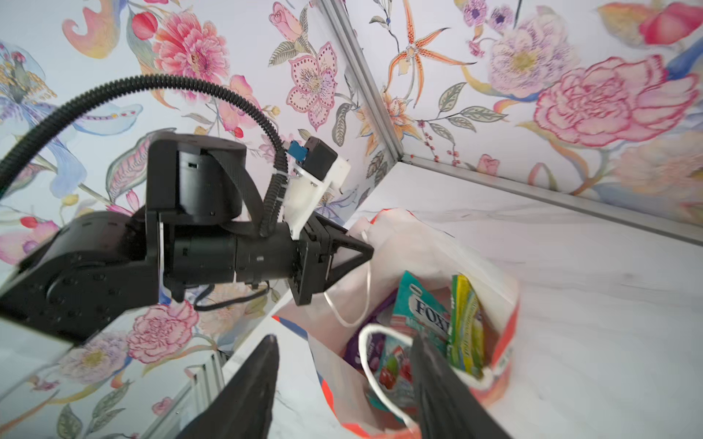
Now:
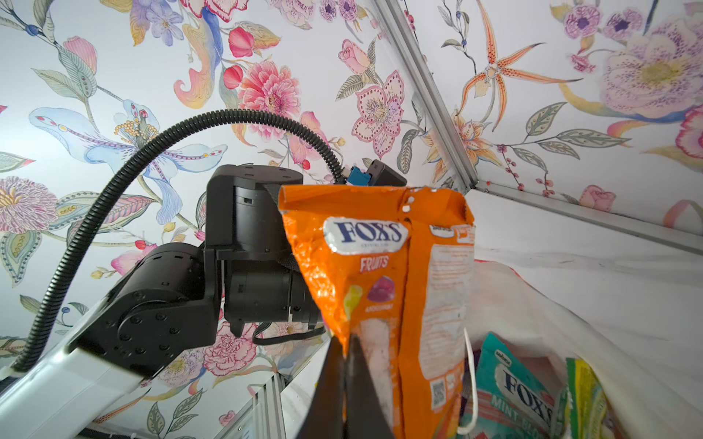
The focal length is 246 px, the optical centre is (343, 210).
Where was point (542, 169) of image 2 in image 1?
[451, 142]
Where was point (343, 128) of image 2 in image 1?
[277, 97]
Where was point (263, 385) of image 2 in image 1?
[202, 365]
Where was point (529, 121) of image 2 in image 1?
[441, 99]
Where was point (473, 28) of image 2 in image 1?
[395, 7]
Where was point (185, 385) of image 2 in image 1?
[105, 379]
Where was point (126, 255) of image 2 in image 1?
[7, 236]
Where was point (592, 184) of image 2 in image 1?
[484, 153]
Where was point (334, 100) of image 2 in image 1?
[267, 66]
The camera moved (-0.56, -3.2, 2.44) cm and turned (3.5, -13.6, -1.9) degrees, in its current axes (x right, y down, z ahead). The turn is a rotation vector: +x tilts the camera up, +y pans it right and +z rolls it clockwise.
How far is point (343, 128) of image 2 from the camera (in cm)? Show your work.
Same point in image 1: (277, 97)
Lens distortion: small, but non-square pixels can throw off triangulation
Estimated depth ≈ 55.7 cm
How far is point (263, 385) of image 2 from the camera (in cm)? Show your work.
Same point in image 1: (202, 365)
Lens distortion: small, but non-square pixels can throw off triangulation
Estimated depth ≈ 68.1 cm
